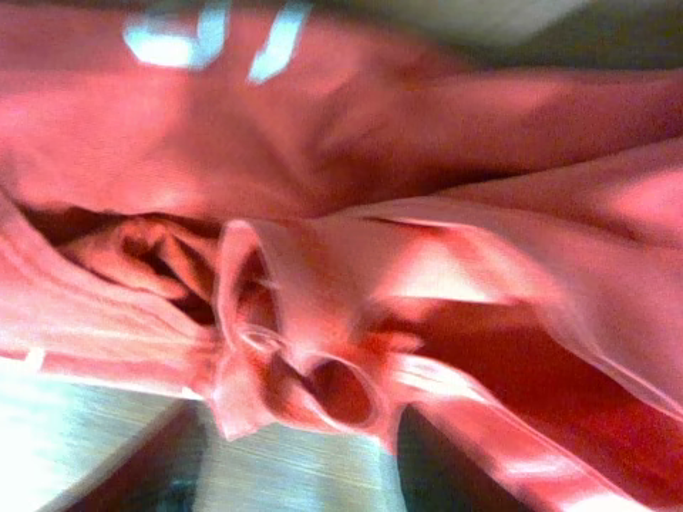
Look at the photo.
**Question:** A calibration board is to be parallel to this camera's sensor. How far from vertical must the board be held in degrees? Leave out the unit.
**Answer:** 62

